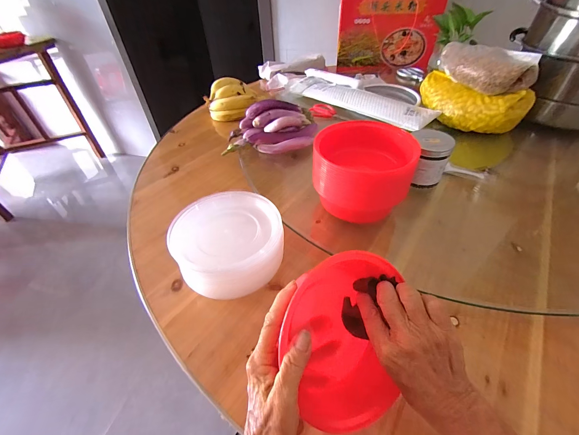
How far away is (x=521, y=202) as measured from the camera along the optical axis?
546mm

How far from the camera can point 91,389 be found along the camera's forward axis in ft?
3.408

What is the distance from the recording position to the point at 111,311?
1.327 meters

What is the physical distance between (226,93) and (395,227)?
2.332 feet

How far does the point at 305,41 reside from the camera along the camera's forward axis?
135.3 centimetres

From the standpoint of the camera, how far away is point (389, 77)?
1.169 meters

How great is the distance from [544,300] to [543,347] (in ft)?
0.256

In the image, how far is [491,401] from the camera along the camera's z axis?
0.321 meters

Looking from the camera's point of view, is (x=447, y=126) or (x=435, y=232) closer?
(x=435, y=232)

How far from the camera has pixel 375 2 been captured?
1.011 metres

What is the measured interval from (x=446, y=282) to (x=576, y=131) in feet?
2.360

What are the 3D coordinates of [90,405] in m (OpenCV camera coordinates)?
(-0.730, 0.687, 0.996)

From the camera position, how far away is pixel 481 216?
0.532 m

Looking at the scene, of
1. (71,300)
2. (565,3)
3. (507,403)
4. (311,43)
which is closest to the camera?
(507,403)

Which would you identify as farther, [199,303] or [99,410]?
[99,410]

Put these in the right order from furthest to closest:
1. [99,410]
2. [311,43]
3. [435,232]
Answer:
[311,43] → [99,410] → [435,232]

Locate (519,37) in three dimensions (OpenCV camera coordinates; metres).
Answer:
(0.631, -0.493, 0.744)

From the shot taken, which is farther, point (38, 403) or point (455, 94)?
point (38, 403)

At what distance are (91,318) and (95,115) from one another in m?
1.822

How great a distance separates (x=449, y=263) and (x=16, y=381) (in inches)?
62.83

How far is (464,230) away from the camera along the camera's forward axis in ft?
1.678

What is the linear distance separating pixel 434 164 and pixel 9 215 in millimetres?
2687

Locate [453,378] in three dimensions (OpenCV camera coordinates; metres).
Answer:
(0.150, 0.148, 0.249)
